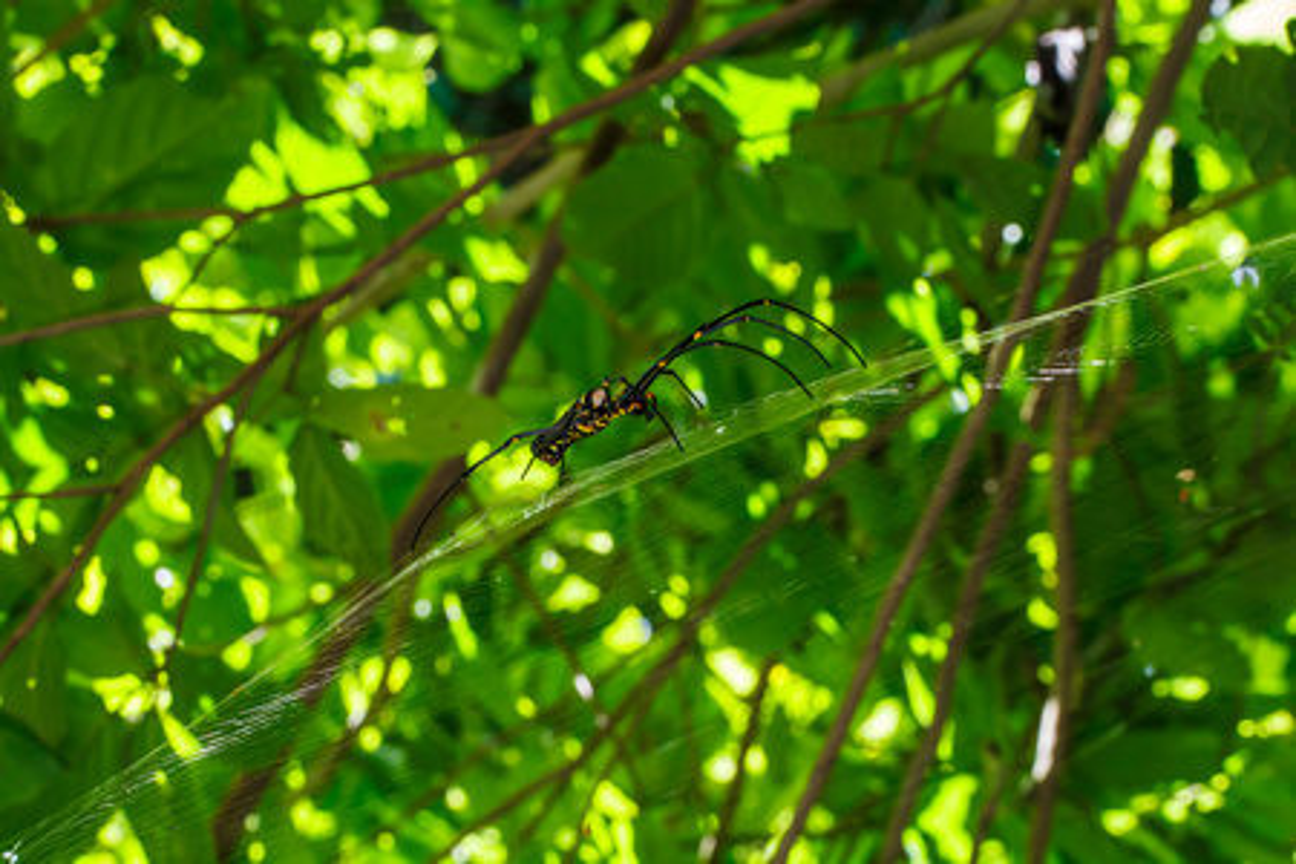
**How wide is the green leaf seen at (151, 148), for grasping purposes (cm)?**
About 4.9 cm, judging by the image.

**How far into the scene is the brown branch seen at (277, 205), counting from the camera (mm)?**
Maybe 795 mm.

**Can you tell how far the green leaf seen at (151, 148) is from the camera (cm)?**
Roughly 82.1 cm from the viewpoint.

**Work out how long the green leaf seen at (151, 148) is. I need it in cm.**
That's around 9.2 cm.

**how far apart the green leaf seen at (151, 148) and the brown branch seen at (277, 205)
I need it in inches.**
Around 2.5 in.

